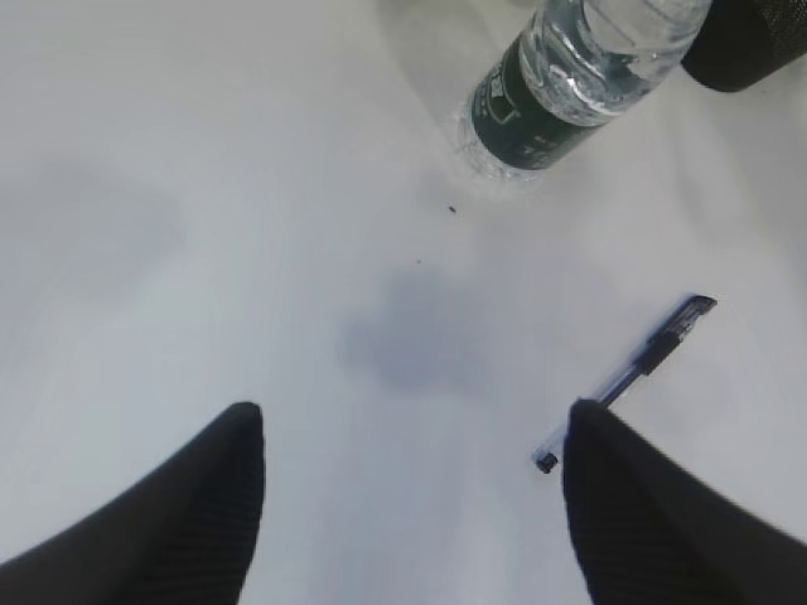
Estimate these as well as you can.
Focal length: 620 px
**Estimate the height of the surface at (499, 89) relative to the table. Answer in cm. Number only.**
5.9

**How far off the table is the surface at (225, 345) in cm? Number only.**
0.0

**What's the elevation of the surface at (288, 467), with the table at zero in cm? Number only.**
0.0

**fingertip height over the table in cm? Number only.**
18.9

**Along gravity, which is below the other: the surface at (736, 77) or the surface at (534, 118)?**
surface at (736, 77)

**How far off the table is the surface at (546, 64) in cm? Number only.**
9.7

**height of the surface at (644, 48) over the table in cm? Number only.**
12.7

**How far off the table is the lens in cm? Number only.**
30.8

